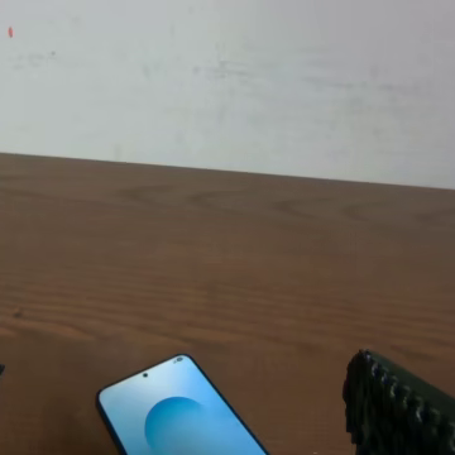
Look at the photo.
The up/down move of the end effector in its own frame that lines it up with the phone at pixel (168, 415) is 14.7 cm down.
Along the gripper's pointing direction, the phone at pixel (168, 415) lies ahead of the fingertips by 10.8 cm.
